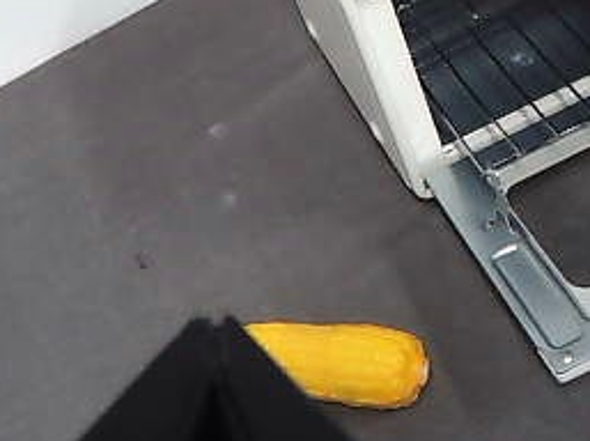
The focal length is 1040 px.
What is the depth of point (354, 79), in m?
0.652
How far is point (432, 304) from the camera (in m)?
0.624
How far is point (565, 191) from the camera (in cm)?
64.0
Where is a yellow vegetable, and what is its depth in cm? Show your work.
Position in the image: (350, 364)
Edge pixels: (336, 399), (338, 323)
Size in pixels = sqrt((338 - 336)^2 + (399 - 323)^2) = 76 px
True size ≈ 4.2 cm
Depth = focal length * true size / size in pixels = 1040 * 4.2 / 76 = 57.5 cm
